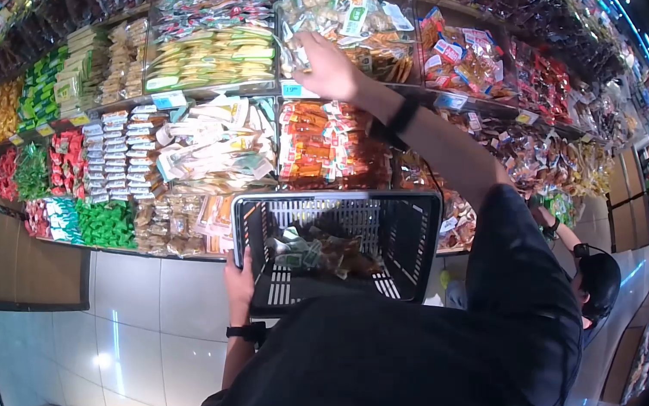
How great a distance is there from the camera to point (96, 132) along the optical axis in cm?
52.7

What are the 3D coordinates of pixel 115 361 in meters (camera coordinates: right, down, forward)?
(-3.650, 2.955, 3.002)

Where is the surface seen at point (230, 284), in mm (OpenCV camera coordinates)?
(-211, 187, 558)

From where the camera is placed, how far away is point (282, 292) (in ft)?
2.330

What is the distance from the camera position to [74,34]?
1.189 feet

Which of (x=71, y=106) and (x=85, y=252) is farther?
(x=85, y=252)

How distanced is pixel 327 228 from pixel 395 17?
2.060 ft

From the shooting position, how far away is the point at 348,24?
1.447ft

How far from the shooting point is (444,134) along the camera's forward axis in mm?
330

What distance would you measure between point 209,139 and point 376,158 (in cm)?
41.9

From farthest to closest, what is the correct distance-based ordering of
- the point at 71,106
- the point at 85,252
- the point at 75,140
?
the point at 85,252, the point at 75,140, the point at 71,106

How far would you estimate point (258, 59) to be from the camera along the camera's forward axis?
0.467 meters

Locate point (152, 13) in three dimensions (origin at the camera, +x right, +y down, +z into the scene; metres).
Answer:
(-0.376, -0.444, 0.394)

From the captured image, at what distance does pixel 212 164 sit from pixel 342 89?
1.309 ft

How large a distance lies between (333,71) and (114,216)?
89.1cm

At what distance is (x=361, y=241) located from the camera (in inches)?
34.02

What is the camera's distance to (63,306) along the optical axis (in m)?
1.059

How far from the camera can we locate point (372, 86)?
0.336m

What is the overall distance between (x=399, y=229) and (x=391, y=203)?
0.090 m

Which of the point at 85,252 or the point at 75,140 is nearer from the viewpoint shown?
the point at 75,140

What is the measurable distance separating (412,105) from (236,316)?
28.30 inches

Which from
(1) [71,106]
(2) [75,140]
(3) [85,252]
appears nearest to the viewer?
(1) [71,106]
